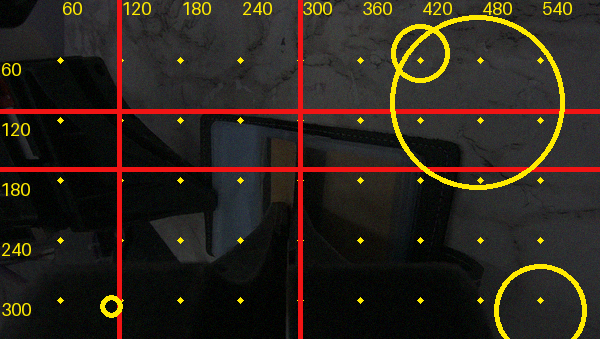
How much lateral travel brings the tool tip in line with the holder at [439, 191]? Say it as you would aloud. six centimetres to the right
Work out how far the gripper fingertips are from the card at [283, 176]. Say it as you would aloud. two centimetres
